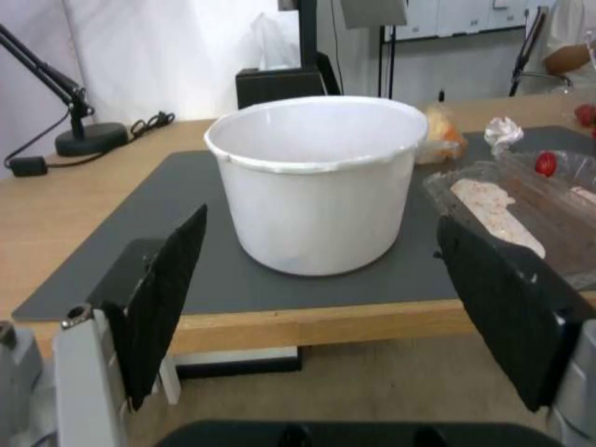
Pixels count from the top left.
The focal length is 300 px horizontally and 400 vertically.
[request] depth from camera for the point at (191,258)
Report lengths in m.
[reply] ~0.115 meters
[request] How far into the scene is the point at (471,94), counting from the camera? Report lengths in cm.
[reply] ~289.3 centimeters
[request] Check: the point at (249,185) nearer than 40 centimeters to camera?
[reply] Yes
